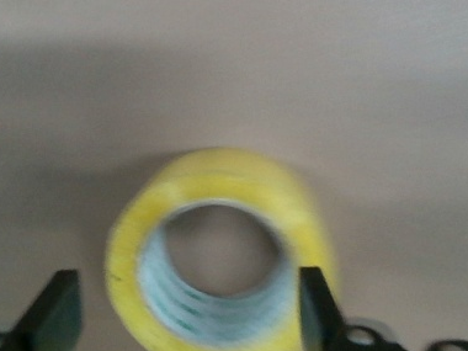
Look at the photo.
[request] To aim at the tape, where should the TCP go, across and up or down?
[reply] Right: 0.02 m and down: 0.07 m
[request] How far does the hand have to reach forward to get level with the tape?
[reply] 0.08 m
